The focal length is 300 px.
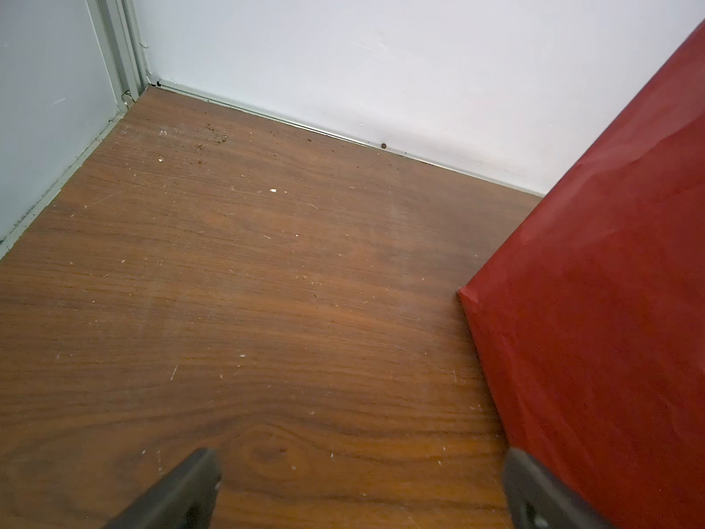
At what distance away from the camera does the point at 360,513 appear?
165 millimetres

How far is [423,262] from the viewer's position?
12.23 inches

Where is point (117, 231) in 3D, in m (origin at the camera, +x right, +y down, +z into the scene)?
(-0.188, -0.024, 0.240)

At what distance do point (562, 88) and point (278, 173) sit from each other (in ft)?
1.362

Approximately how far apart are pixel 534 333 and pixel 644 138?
0.115 m

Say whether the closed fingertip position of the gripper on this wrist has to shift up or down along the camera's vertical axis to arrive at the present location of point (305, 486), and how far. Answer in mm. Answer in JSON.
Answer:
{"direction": "down", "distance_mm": 66}

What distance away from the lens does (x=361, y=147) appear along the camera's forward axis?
42.2cm

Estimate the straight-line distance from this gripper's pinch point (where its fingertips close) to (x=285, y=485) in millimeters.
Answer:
103

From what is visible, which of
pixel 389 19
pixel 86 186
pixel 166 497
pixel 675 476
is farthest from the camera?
pixel 389 19

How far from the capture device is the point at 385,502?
172 millimetres

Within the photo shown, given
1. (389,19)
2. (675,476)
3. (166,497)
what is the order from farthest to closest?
(389,19)
(675,476)
(166,497)

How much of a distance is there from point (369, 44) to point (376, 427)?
40.4cm

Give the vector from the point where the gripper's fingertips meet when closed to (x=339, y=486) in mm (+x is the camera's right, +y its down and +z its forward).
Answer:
(-9, 69, 77)

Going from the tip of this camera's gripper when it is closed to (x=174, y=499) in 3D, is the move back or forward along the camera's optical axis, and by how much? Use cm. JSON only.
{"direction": "back", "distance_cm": 2.8}

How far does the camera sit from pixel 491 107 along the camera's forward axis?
0.439 m

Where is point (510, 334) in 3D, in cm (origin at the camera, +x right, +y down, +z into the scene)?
(11.7, 4.9, 21.5)

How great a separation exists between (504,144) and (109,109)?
538mm

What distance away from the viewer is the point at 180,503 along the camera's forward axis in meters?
0.065

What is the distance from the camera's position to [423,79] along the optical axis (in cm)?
40.8

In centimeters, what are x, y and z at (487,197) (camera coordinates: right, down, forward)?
(19.8, -9.0, 43.3)

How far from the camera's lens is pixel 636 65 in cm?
41.0

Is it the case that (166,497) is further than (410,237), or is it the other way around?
(410,237)

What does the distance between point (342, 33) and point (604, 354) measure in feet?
1.325

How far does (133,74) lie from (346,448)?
0.452 m

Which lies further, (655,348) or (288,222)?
(288,222)

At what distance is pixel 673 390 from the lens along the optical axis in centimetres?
12.5

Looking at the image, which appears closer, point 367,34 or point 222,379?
point 222,379
